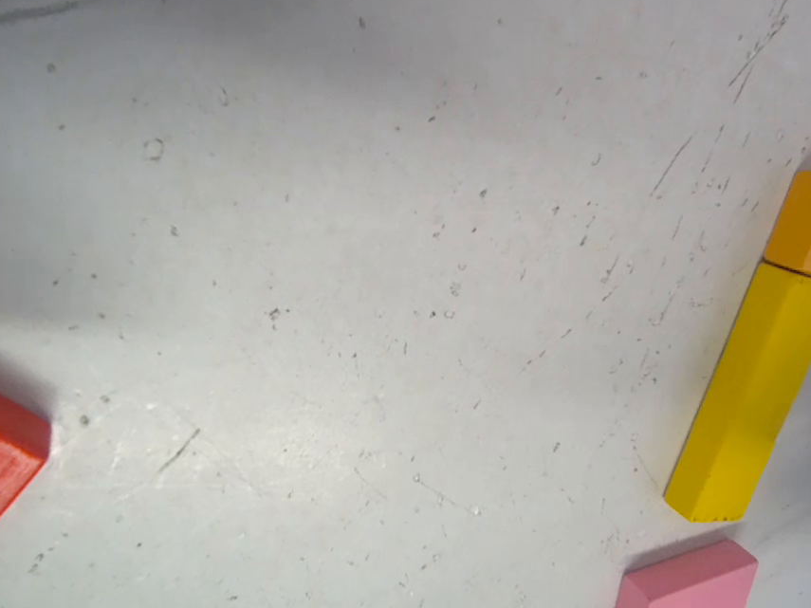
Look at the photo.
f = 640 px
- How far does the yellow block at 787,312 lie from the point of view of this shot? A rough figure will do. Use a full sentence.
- In this image, the depth of the yellow block at 787,312 is roughly 21 centimetres.
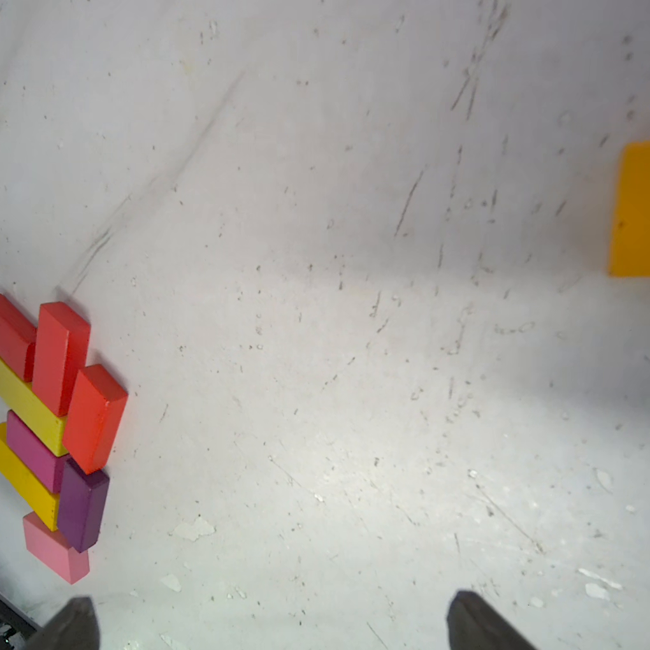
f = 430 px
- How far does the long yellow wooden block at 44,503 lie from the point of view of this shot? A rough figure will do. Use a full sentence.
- In this image, the depth of the long yellow wooden block at 44,503 is roughly 31 centimetres.
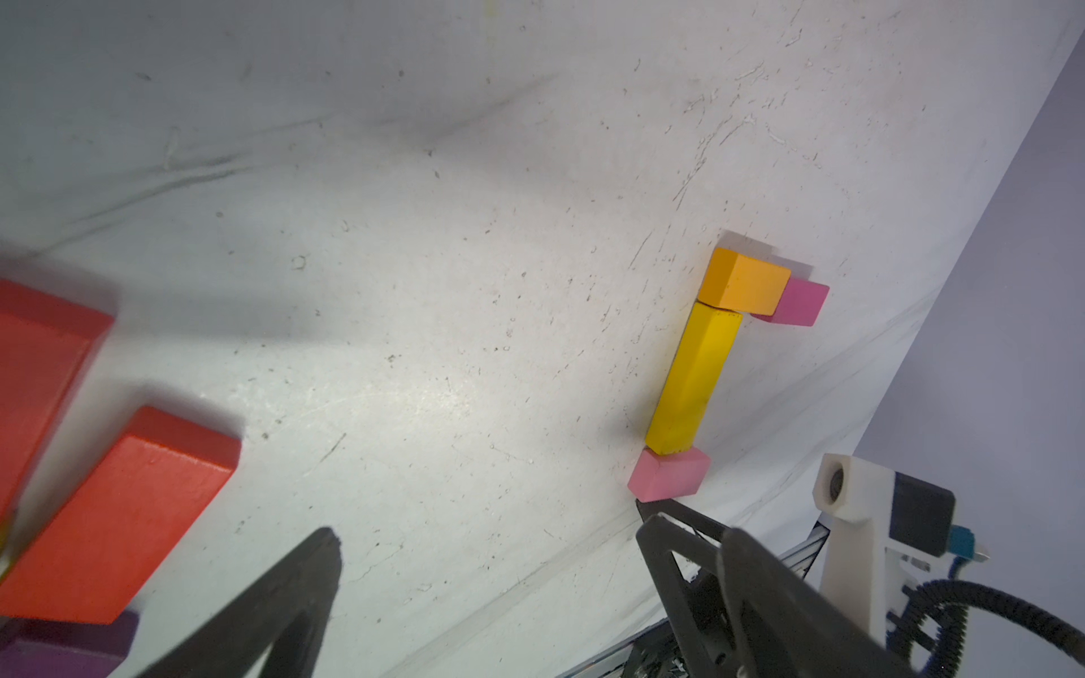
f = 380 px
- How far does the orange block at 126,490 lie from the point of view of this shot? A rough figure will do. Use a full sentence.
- In this image, the depth of the orange block at 126,490 is roughly 11 centimetres.
